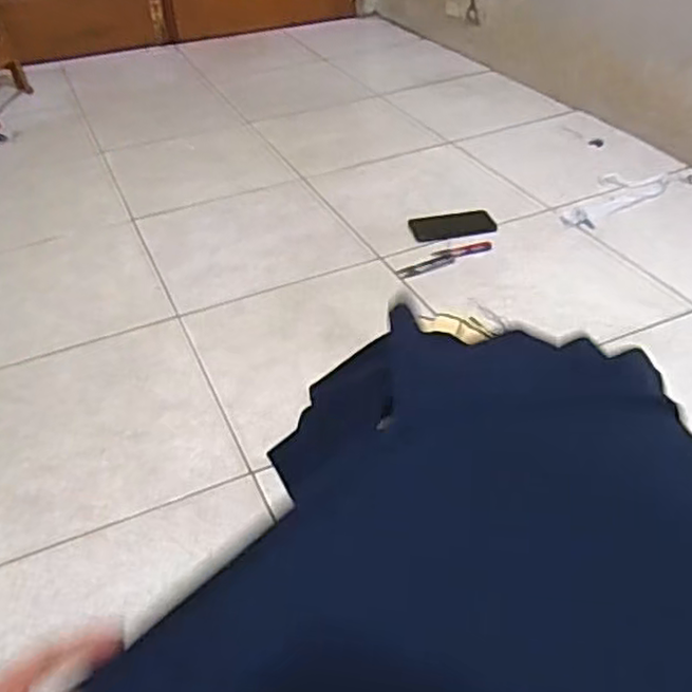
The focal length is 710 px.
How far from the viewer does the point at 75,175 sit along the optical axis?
5.131ft

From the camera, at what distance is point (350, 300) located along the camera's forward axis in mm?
1223

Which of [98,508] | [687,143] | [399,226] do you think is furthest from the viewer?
[687,143]

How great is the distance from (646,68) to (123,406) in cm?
132.6

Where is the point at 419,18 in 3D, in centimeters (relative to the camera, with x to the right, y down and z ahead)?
(22.5, -99.7, 215.4)

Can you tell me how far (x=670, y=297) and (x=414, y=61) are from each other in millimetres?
1222

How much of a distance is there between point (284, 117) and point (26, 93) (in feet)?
2.369

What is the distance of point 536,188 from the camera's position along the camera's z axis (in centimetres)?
150.7

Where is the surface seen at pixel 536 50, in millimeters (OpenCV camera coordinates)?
(497, -774, 1855)

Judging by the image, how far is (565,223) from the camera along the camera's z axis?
4.590 ft

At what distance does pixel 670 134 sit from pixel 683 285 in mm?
525

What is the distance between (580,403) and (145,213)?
99.7 cm

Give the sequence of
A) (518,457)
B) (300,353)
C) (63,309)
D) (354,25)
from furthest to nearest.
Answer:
(354,25)
(63,309)
(300,353)
(518,457)

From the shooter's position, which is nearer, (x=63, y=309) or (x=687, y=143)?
(x=63, y=309)

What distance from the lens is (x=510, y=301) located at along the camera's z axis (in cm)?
122.9

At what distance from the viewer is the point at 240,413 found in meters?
1.039

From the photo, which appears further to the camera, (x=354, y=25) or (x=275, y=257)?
(x=354, y=25)

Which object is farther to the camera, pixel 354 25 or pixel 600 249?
pixel 354 25

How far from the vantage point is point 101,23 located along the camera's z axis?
6.460 ft

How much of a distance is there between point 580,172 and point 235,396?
37.24 inches

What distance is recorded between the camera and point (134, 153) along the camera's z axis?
1641 millimetres

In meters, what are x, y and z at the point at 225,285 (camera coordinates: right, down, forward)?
(-0.218, -0.109, 1.278)

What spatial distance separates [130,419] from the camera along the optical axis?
1037 mm
